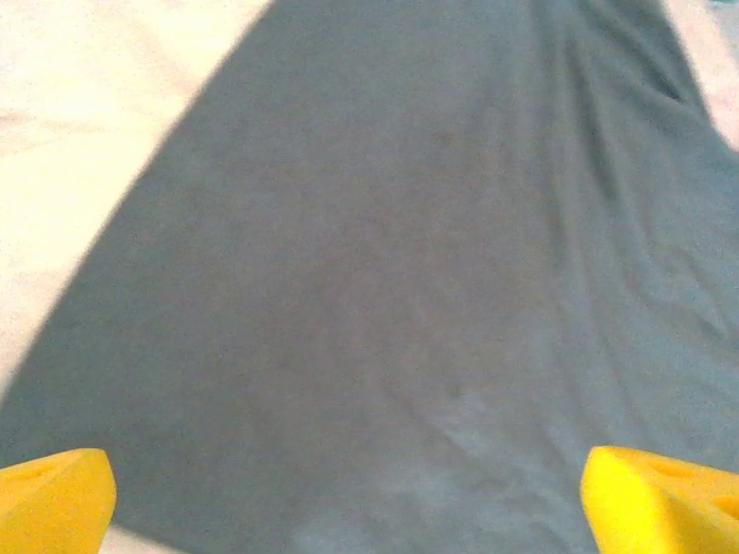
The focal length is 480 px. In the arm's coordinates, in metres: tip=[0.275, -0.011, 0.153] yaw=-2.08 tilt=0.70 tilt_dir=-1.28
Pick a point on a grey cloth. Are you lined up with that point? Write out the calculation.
Grey cloth: at (423, 267)
Going straight down, the gripper lands at: (200, 374)
Offset right in the picture ≈ 0.123 m
Offset up in the picture ≈ 0.052 m
Picture right, in the arm's axes = (cos(yaw), sin(yaw)) = (cos(-2.08), sin(-2.08)) = (-0.487, -0.873)
Picture up, in the arm's axes = (-sin(yaw), cos(yaw)) = (0.873, -0.487)
Move = offset right × picture right + offset up × picture up = 0.123 × (-0.487, -0.873) + 0.052 × (0.873, -0.487) = (-0.015, -0.133) m
New position = tip + move = (0.275, -0.011) + (-0.015, -0.133) = (0.260, -0.144) m
Distance to move = √((-0.015)² + (-0.133)²) = 0.134 m
Lined up (within 0.02 m)? 0.134 ≥ 0.02, so no
